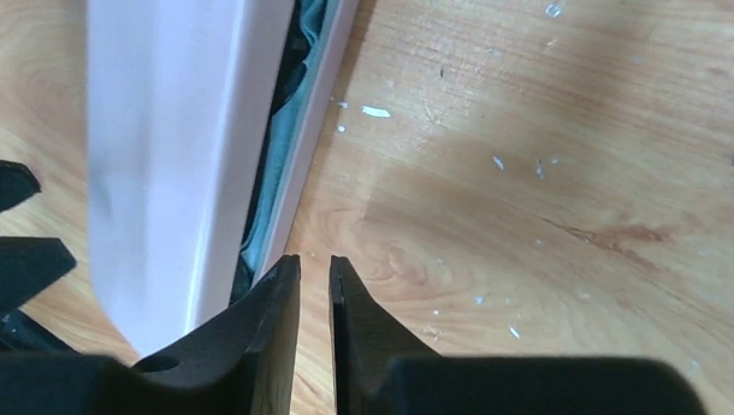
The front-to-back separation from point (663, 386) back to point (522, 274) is 4.7 in.
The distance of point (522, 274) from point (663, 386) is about 4.8 in.
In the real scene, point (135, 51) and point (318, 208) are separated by 3.0 in, point to point.
